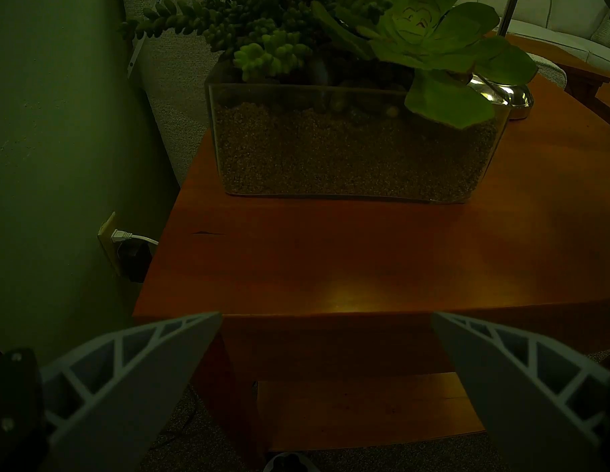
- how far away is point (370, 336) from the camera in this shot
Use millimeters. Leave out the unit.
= 202
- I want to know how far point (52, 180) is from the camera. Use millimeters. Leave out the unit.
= 459
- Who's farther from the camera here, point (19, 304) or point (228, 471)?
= point (228, 471)
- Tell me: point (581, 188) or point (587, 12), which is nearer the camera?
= point (581, 188)
